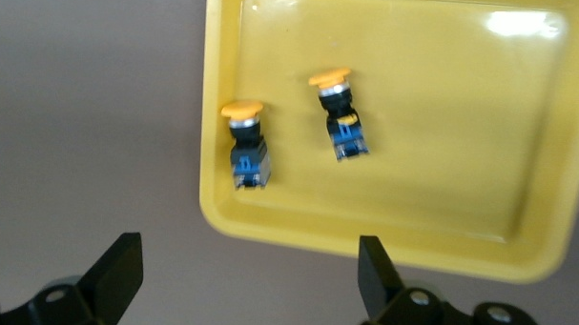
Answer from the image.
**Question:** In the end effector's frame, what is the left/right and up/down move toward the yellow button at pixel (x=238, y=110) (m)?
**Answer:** 0.023 m to the left / 0.038 m up.

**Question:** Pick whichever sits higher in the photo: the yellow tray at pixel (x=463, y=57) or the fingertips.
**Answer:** The yellow tray at pixel (x=463, y=57).

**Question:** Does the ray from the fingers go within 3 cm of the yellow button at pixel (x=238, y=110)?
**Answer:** No.

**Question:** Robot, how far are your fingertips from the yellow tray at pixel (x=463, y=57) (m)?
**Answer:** 0.264 m.

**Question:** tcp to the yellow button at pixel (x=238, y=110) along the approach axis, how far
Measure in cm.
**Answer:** 18.0 cm.

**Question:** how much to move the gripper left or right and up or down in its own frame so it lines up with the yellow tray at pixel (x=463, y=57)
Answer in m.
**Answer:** 0.178 m to the right / 0.086 m up.

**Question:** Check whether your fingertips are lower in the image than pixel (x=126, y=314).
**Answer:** No.

